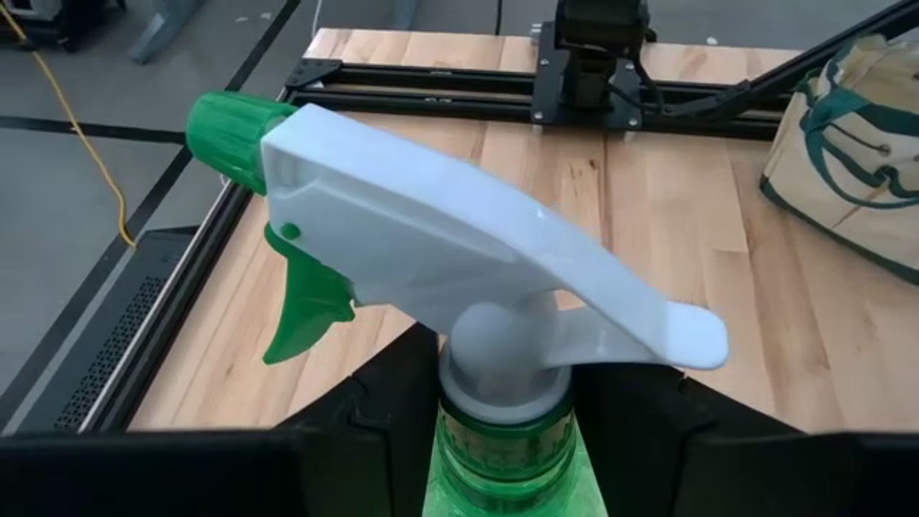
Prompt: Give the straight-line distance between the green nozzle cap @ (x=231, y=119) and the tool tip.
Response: 7.2 cm

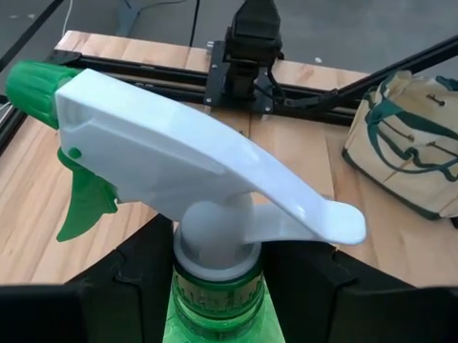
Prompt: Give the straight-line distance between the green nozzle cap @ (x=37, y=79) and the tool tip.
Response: 7.2 cm

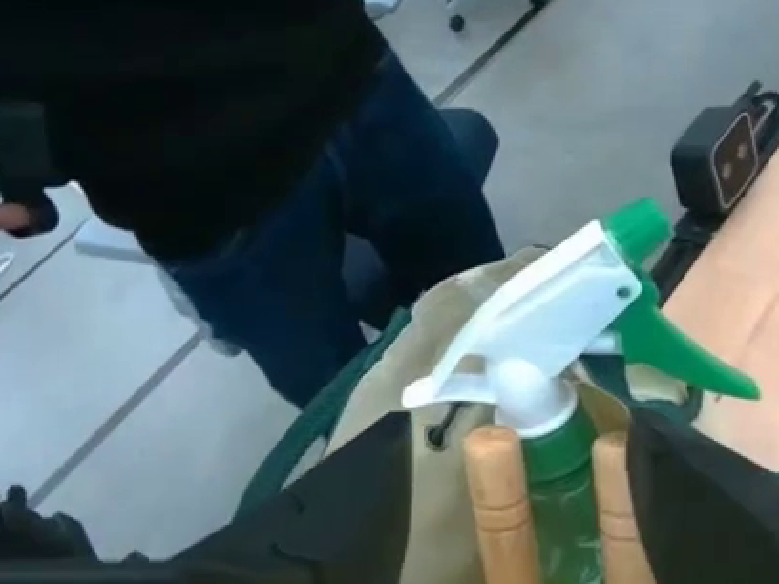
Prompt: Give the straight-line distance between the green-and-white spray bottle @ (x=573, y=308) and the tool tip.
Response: 7.0 cm

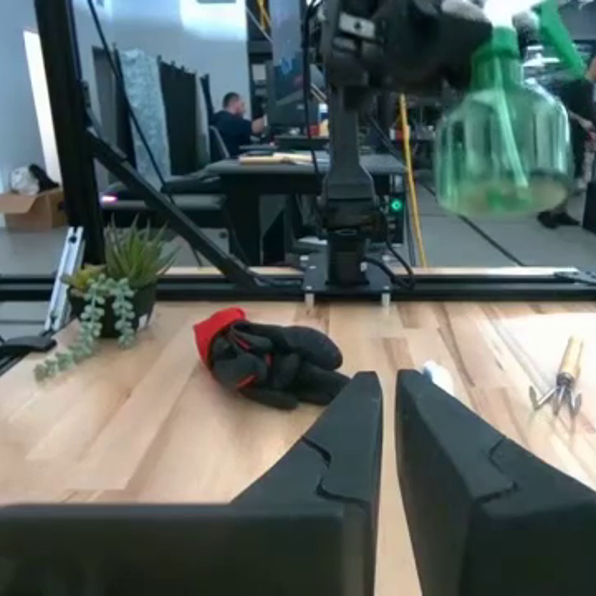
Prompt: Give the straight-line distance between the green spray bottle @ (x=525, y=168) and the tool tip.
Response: 23.9 cm

